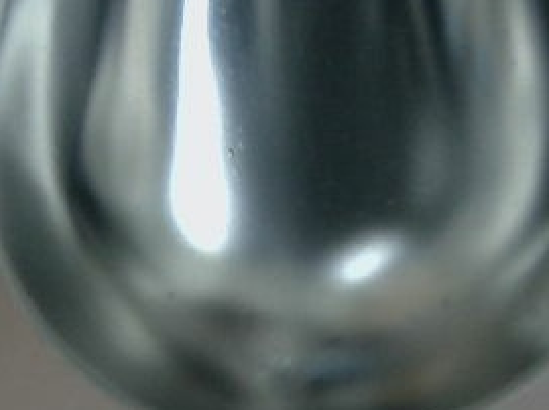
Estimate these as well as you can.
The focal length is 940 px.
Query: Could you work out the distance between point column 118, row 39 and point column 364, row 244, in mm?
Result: It comes to 47mm.
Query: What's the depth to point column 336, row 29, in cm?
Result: Its depth is about 13.9cm.
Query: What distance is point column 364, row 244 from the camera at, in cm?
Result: Around 13.1cm.
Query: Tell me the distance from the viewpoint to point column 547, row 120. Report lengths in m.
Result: 0.138m from the camera.
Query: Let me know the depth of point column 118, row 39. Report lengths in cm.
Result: Its depth is about 13.9cm.
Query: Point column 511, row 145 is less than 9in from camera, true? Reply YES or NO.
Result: YES.
